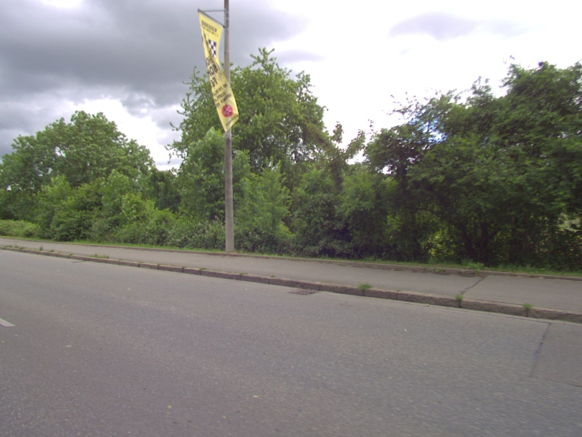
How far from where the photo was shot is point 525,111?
920 centimetres

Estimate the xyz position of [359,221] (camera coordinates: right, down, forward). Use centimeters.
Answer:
(187, 7, 1111)

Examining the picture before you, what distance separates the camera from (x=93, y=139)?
143 feet

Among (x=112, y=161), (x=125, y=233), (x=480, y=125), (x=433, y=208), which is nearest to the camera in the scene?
(x=480, y=125)

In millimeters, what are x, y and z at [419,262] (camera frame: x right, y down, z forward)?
(3296, 1110, 10502)

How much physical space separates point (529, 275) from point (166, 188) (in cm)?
2864

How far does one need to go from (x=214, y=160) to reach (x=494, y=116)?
40.9ft

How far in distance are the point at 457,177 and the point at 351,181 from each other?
15.7ft

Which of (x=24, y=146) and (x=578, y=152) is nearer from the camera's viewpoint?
(x=578, y=152)

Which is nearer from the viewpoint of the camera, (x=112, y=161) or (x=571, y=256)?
(x=571, y=256)

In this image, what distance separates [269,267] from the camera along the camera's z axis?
415 inches

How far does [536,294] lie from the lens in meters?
6.65

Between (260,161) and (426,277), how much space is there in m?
19.2

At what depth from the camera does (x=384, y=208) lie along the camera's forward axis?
10.5 metres

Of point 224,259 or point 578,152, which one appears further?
point 224,259

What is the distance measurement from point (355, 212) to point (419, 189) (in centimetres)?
183

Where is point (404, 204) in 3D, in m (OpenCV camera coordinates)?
(3.14, -0.36, 11.27)

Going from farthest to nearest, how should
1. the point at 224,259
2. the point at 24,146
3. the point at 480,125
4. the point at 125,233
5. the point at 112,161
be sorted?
the point at 24,146 > the point at 112,161 > the point at 125,233 > the point at 224,259 > the point at 480,125

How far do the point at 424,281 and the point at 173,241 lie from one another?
12.1 meters

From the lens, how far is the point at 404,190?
427 inches

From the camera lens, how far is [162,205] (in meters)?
30.7

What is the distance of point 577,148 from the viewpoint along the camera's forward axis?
7.85 meters

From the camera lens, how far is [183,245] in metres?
16.4
